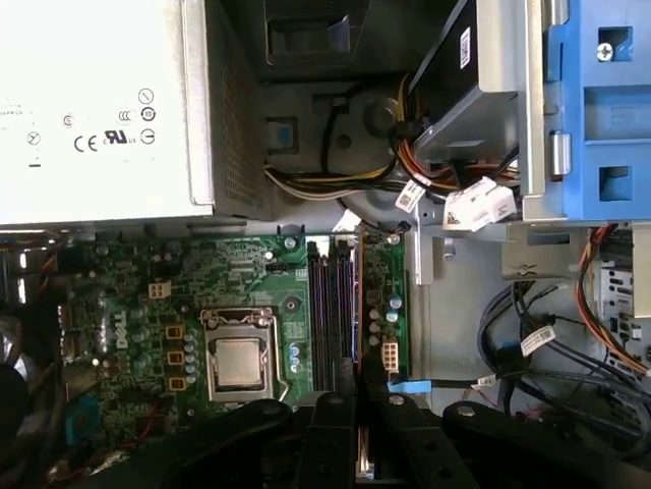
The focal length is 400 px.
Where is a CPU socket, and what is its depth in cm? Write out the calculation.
Position in the image: (245, 374)
Endpoints: (207, 358), (276, 351)
Size in pixels = sqrt((276 - 207)^2 + (358 - 351)^2) = 69 px
Actual size: about 4.9 cm
Depth = focal length * actual size / size in pixels = 400 * 4.9 / 69 = 28.4 cm
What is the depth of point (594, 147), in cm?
12.6
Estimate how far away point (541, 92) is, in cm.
12.9
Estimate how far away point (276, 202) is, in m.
0.29
